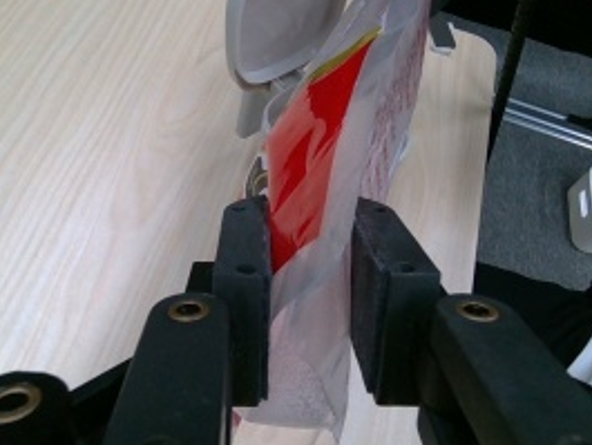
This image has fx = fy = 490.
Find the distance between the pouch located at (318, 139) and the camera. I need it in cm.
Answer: Approx. 10.7 centimeters.
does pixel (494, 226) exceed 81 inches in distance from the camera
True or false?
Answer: False.
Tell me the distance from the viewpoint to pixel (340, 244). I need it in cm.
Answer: Approx. 9.9 centimeters.
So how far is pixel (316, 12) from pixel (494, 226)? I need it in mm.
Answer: Approx. 979 millimeters.
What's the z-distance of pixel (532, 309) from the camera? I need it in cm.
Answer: Approx. 43.9 centimeters.
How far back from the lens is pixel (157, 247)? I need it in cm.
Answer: Approx. 33.4 centimeters.
